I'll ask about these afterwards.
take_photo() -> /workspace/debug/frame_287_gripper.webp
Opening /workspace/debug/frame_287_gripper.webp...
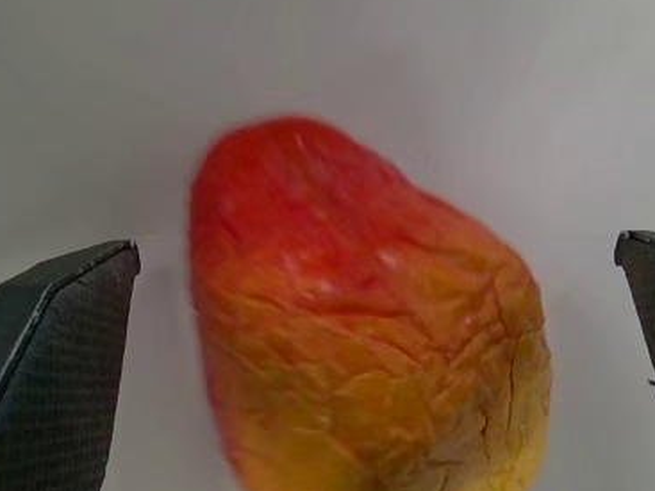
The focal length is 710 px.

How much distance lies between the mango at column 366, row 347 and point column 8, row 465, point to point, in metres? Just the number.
0.043
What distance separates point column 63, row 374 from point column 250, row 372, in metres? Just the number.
0.026
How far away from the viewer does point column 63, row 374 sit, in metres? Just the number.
0.074
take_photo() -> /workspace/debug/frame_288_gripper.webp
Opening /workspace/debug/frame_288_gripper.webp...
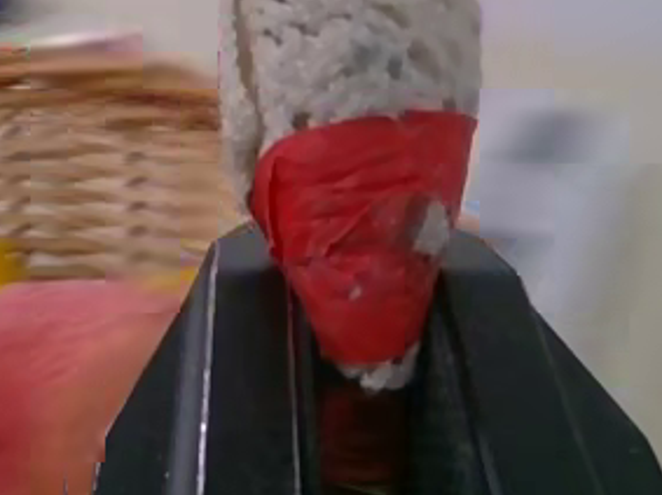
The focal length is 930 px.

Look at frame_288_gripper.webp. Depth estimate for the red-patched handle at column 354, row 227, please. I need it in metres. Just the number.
0.067
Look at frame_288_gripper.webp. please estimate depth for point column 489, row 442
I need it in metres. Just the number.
0.063
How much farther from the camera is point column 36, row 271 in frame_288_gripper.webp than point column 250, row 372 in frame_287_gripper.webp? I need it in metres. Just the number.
0.153
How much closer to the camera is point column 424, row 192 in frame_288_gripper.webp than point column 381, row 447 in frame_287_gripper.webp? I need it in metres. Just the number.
0.020
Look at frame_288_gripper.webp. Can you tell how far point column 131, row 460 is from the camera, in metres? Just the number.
0.061
